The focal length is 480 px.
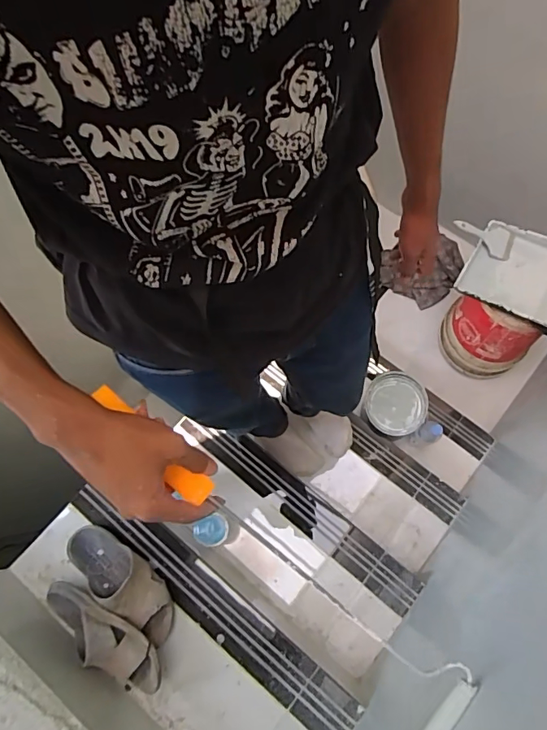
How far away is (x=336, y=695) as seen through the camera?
909 millimetres

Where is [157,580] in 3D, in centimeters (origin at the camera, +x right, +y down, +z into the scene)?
(-23.1, 43.7, 97.6)

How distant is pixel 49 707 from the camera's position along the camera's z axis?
781 millimetres

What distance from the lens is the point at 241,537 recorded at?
126.2cm

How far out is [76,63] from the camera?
24.6 cm

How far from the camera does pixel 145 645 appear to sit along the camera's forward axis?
2.883ft

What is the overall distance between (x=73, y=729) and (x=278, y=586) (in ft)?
1.667

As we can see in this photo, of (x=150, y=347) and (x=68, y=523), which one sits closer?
(x=150, y=347)

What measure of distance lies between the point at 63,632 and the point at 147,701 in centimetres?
22.6

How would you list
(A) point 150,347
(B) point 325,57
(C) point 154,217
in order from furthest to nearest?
(A) point 150,347 → (C) point 154,217 → (B) point 325,57

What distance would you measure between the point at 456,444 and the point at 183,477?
141.2cm

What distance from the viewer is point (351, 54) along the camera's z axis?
0.284m

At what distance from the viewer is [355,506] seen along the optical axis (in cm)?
135.7

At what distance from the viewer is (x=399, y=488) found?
4.581 feet

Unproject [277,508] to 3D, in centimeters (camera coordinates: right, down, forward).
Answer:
(1.4, 36.8, 121.3)

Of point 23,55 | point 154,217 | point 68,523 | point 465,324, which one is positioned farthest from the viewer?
point 465,324

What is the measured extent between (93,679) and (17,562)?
0.286m

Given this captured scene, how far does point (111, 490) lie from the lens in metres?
0.391

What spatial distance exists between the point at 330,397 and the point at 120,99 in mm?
652

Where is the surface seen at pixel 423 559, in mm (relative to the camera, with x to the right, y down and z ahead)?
(425, 549, 1300)

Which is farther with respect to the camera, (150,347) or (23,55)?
(150,347)

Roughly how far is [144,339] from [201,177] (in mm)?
213

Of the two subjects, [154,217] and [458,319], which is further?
[458,319]
